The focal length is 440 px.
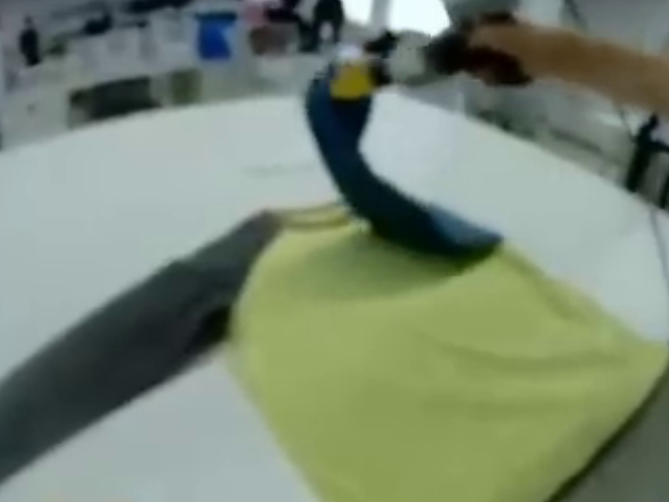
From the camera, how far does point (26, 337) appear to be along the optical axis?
33.7cm

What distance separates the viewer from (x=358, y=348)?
0.350 meters

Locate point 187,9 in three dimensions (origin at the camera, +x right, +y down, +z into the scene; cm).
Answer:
(-197.5, -325.1, 504.4)

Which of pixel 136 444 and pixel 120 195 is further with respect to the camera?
pixel 120 195

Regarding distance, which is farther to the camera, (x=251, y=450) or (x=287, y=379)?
(x=287, y=379)

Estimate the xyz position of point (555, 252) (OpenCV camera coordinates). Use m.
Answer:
(0.288, -0.007, 0.537)

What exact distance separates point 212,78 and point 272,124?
1.592m

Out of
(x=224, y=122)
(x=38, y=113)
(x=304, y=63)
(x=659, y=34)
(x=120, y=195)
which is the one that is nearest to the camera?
(x=120, y=195)

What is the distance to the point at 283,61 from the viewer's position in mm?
2456

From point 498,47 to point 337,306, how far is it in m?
0.267

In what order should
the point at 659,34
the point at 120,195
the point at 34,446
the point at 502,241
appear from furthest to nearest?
the point at 659,34
the point at 120,195
the point at 502,241
the point at 34,446

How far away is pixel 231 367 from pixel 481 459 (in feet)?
0.643

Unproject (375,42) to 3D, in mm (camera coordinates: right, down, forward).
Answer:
(254, -1513, 2960)

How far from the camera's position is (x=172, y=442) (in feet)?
0.858

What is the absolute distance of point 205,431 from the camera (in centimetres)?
27.2

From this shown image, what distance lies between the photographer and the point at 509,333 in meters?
0.377

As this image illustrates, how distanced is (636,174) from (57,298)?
49.25 inches

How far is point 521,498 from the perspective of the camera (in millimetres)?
230

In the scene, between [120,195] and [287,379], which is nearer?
[287,379]

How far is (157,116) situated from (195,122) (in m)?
0.152

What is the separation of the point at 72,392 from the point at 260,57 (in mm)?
2385

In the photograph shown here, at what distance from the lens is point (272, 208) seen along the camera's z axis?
0.580 meters

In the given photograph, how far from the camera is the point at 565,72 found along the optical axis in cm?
30.6
